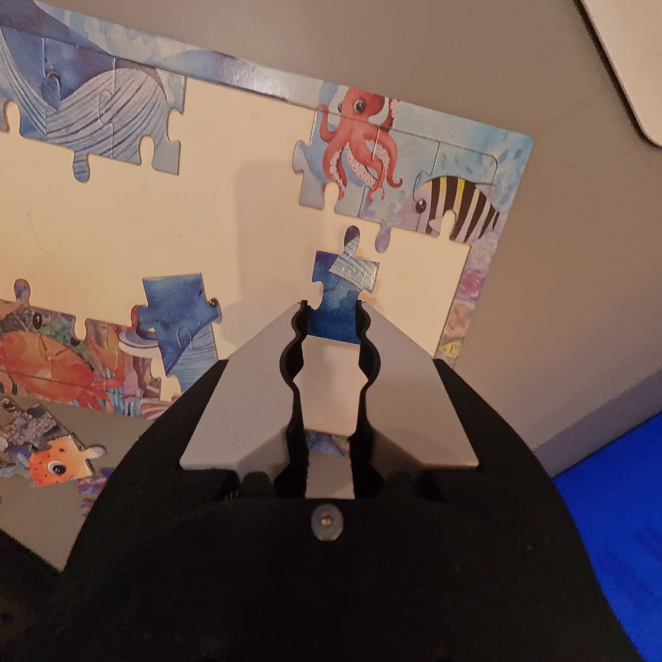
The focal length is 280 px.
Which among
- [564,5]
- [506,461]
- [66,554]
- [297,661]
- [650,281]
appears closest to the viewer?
[297,661]

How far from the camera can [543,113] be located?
14.7 cm

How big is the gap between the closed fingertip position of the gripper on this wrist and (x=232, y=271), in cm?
6.4

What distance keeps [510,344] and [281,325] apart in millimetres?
151

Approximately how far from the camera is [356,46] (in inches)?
5.50

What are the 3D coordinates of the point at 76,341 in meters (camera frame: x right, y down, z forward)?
(-0.160, 0.007, 0.175)

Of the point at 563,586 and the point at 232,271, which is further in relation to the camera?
the point at 232,271

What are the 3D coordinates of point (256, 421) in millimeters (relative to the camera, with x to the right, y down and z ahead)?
(-19, 24, 72)

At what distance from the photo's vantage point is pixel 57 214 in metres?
0.157

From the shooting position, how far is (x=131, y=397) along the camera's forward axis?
0.606ft

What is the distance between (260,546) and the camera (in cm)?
4.6

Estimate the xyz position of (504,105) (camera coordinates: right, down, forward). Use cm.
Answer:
(9.2, -11.9, 14.6)

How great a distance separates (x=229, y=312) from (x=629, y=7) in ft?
0.835

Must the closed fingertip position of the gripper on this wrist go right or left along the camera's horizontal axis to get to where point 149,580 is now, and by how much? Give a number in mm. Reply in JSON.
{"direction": "left", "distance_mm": 28}

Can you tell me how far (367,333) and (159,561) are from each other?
8.3 centimetres

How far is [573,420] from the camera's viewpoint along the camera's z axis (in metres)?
0.191

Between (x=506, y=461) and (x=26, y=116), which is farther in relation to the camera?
(x=26, y=116)

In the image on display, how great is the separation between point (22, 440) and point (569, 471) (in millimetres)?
382

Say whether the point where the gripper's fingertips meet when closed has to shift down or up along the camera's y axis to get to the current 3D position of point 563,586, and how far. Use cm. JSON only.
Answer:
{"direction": "down", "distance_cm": 5.7}

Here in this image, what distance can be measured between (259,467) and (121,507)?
27 millimetres

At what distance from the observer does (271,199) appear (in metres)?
0.156

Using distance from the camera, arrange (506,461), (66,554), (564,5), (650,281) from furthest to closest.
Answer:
1. (66,554)
2. (650,281)
3. (564,5)
4. (506,461)

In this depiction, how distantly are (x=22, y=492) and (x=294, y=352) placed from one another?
0.846 feet

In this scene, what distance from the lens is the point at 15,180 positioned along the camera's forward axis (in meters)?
0.153

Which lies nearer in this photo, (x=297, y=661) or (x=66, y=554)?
(x=297, y=661)

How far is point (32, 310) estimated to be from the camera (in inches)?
6.68

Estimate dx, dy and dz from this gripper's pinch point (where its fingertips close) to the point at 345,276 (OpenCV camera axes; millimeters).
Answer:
(8, -18, 14)
